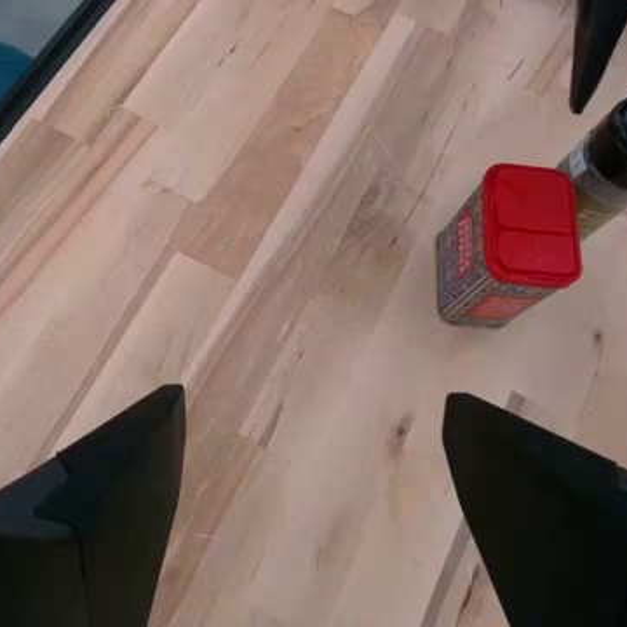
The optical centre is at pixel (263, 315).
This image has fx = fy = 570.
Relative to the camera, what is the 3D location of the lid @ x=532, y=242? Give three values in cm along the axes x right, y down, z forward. 13.2, -3.7, 28.0
